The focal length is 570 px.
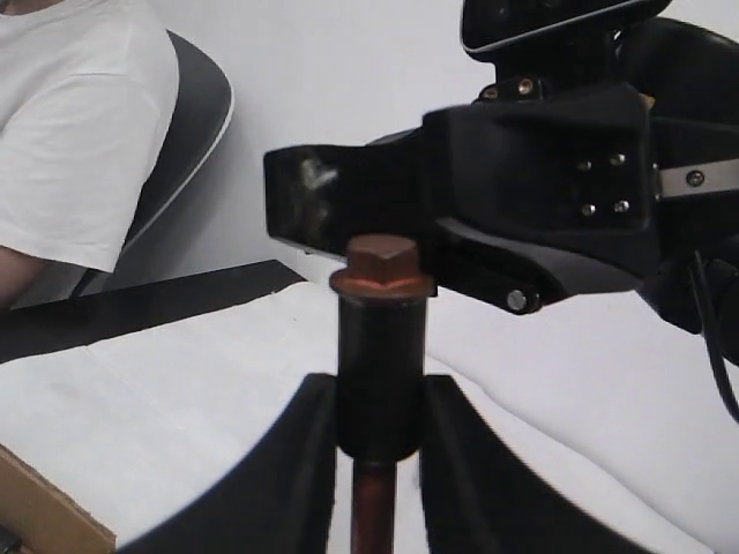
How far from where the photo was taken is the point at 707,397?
24.62 inches

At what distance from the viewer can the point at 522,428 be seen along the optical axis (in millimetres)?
701

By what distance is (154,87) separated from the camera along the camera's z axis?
603 mm

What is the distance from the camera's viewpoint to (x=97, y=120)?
555 millimetres

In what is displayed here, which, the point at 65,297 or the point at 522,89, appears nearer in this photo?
the point at 522,89

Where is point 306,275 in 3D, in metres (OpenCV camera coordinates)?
(-0.095, 0.034, 0.844)

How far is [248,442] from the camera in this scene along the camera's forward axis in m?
0.484

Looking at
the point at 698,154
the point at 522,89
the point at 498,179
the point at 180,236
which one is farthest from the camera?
the point at 180,236

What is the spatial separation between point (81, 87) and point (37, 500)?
379mm

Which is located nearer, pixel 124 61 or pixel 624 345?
pixel 124 61

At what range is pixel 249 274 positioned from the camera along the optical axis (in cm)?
77.9

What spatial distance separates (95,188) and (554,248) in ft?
1.775

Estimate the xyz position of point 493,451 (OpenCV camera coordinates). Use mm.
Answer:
(18, 30, 85)

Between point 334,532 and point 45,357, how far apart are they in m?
0.275

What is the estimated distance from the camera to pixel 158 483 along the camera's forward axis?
0.410 metres

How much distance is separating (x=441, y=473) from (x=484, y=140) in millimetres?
66

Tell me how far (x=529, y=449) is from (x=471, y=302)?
18.7 centimetres

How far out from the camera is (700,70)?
200mm

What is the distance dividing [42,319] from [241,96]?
42.0 cm

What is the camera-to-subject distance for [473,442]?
8.8cm

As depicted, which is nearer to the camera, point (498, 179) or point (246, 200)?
point (498, 179)

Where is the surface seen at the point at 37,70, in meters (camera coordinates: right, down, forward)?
(-0.317, -0.173, 0.548)

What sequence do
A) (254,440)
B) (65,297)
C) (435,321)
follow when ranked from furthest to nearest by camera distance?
(435,321)
(65,297)
(254,440)
